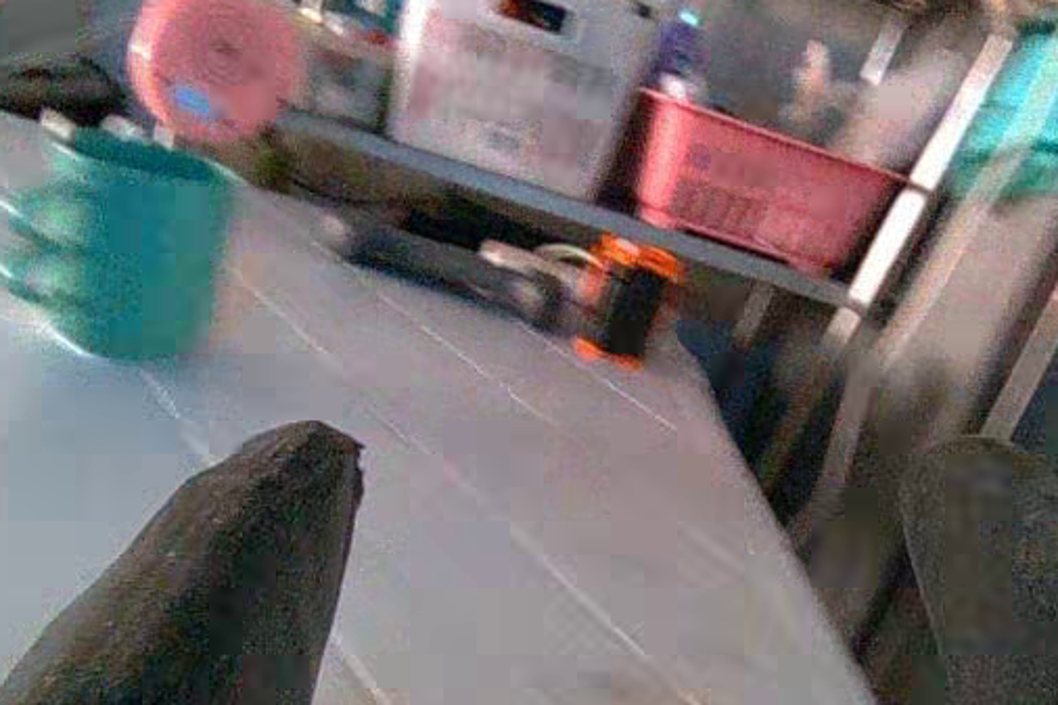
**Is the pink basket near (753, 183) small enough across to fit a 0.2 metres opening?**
yes

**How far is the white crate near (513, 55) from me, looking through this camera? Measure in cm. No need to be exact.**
I'd say 82 centimetres.

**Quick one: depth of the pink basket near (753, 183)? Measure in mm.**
Somewhere near 868 millimetres.

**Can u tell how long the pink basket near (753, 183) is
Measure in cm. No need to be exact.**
I'd guess 26 centimetres.

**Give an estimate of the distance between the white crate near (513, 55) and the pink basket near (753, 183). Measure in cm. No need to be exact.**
Around 27 centimetres.

